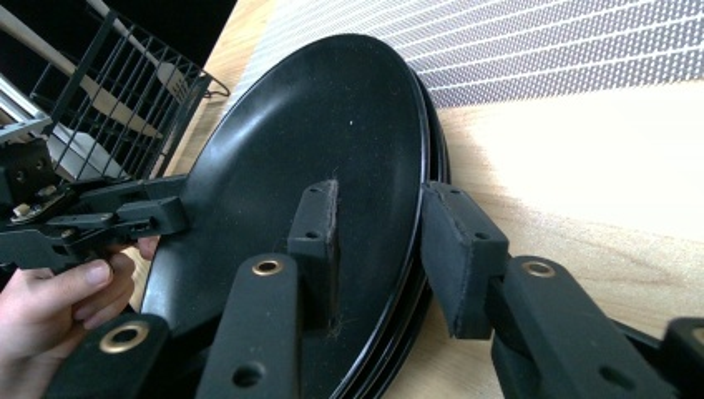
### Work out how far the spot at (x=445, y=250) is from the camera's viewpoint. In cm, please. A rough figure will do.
~8 cm

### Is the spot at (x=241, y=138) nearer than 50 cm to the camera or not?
yes

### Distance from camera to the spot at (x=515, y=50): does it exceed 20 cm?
no

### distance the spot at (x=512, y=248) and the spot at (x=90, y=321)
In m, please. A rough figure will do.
~0.31 m

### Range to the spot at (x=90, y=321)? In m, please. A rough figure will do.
~0.28 m

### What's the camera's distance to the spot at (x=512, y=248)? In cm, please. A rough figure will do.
~13 cm

